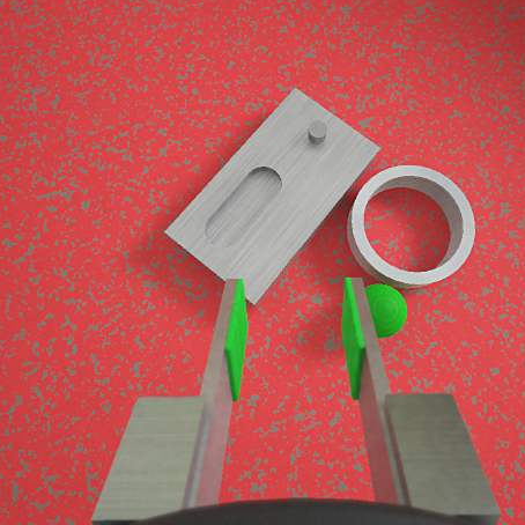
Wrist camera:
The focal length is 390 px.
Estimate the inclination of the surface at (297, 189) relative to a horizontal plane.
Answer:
0 deg
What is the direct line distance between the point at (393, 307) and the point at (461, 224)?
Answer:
8.9 centimeters
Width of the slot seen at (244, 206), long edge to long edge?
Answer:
2.8 centimeters
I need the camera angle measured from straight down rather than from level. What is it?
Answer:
11 deg
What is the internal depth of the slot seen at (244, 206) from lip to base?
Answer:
0.8 centimeters
